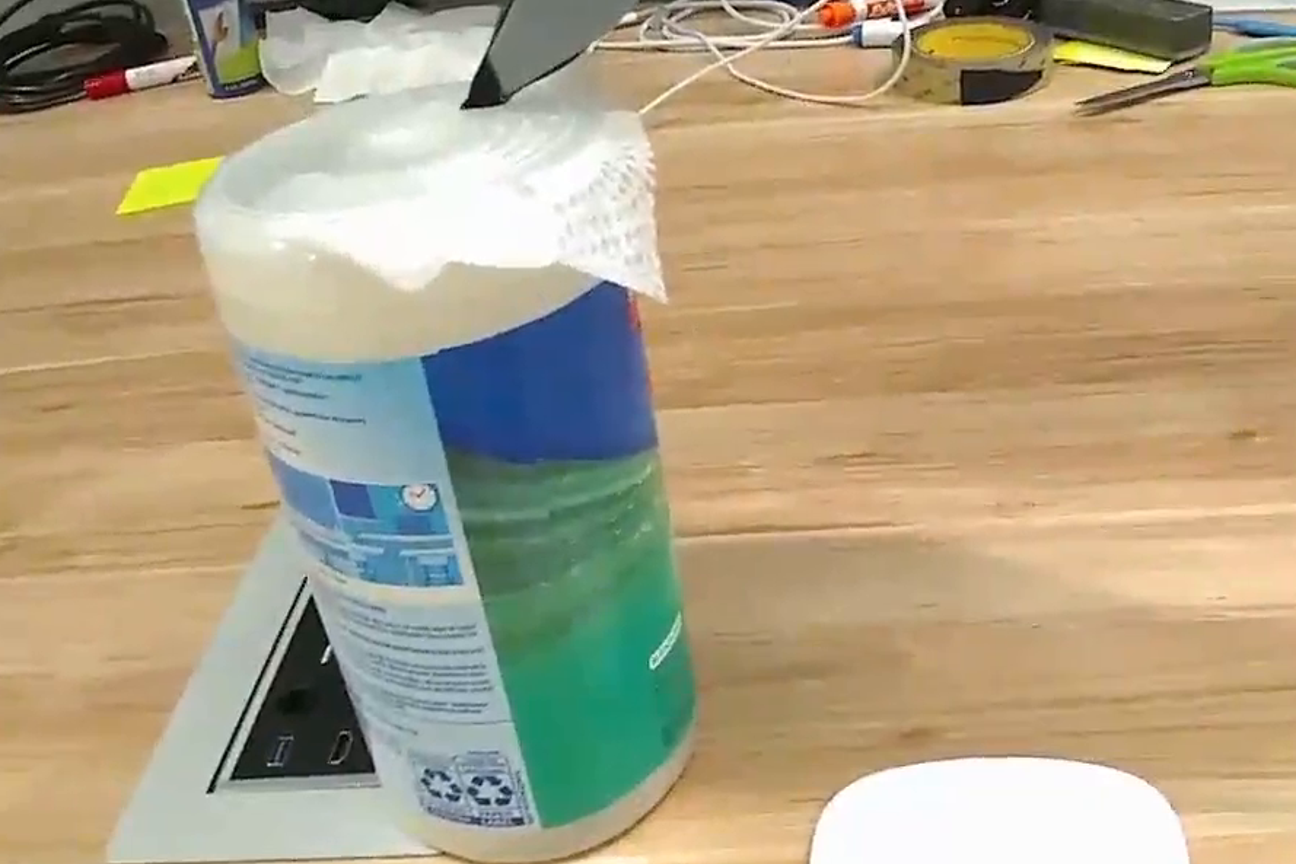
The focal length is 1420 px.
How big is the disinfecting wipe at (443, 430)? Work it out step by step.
True size ≈ 22.5 cm
Opposite edges: (415, 94), (480, 858)
Size in pixels = √((480 − 415)² + (858 − 94)²) = 767 px
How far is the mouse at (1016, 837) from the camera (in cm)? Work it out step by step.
True size ≈ 11.2 cm
Opposite edges: (812, 841), (1182, 835)
Size in pixels = √((1182 − 812)² + (841 − 835)²) = 370 px
Distance from the camera = focal length × true size ÷ size in pixels = 1420 × 11.2 ÷ 370 = 43.0 cm
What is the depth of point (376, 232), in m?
0.313
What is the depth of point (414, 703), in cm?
39.9
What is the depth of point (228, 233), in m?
0.325
